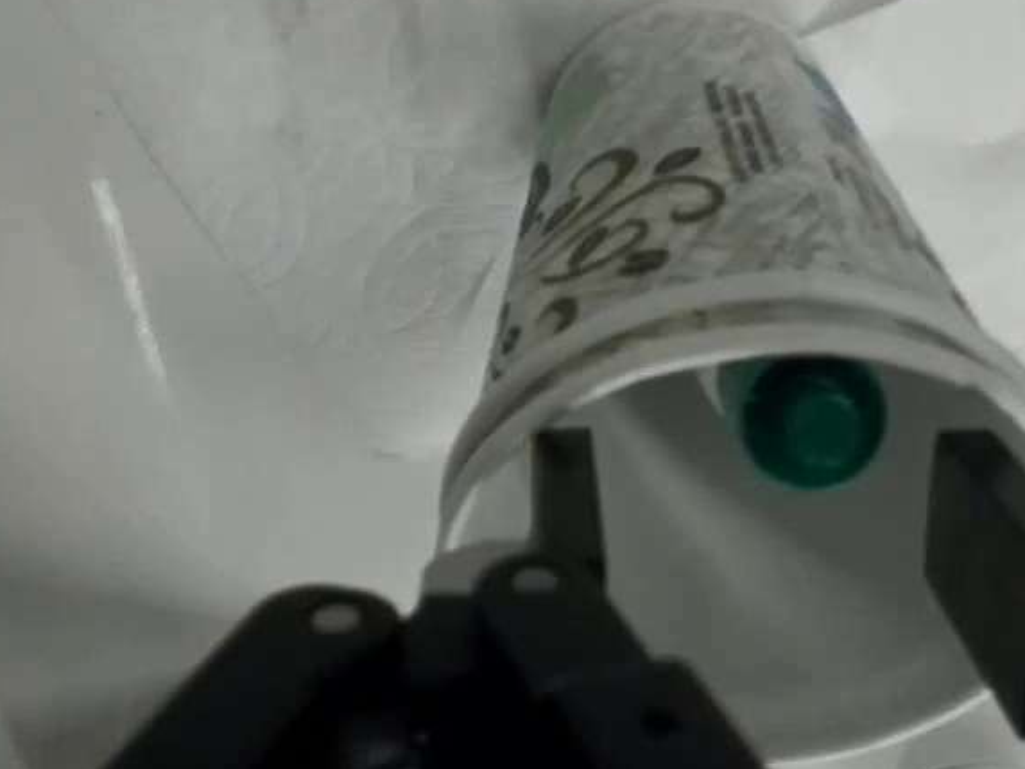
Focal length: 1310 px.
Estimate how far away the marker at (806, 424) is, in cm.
18.0
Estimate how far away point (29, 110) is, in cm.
26.5
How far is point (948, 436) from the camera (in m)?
0.16
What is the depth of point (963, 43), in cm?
26.1
